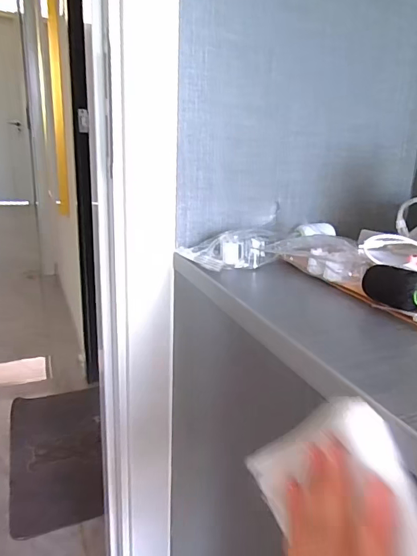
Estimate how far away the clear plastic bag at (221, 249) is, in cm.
47.8
